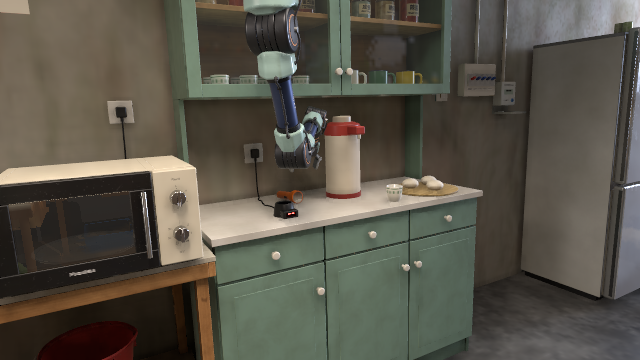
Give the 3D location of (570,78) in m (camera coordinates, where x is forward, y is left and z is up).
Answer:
(2.428, -1.477, 0.598)

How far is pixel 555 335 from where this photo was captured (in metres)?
2.122

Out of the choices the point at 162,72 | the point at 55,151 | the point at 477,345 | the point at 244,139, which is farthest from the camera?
the point at 477,345

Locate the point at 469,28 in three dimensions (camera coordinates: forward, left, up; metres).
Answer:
(2.346, -0.851, 0.863)

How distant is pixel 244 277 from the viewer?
1361 millimetres

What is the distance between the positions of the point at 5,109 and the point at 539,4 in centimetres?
287.2

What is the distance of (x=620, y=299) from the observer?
8.132 feet

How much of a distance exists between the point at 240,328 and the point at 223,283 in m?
0.174

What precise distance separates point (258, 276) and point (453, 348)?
113.4 centimetres

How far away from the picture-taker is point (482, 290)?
8.704ft

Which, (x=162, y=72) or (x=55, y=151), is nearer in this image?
(x=55, y=151)

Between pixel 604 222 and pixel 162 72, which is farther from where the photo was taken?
pixel 604 222

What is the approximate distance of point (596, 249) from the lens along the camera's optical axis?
2.408 m

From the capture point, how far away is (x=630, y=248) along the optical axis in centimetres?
236.6

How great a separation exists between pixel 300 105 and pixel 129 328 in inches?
44.70

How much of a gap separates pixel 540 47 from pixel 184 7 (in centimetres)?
221.0

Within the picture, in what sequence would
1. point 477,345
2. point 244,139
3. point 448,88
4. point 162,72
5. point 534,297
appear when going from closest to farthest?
point 162,72, point 244,139, point 448,88, point 477,345, point 534,297

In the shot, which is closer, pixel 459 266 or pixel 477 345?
pixel 459 266

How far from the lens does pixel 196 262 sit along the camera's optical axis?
1.173m

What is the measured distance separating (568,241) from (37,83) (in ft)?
9.320

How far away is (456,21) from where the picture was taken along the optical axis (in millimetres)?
2291

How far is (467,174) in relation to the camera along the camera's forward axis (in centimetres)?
250.5

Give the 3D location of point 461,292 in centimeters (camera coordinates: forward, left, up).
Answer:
(189.4, -65.1, -51.7)
